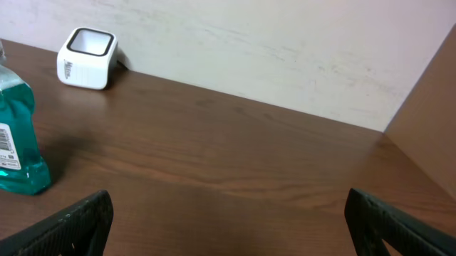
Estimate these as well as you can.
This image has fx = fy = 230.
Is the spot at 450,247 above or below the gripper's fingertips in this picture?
The spot at 450,247 appears below the gripper's fingertips in the picture.

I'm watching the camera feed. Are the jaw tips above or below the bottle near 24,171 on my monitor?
In the photo, the jaw tips are below the bottle near 24,171.

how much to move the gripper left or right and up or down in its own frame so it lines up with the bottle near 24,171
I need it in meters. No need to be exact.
Shift 0.20 meters left and 0.06 meters down.

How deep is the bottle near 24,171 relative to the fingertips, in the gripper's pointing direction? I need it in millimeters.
Roughly 112 millimeters.

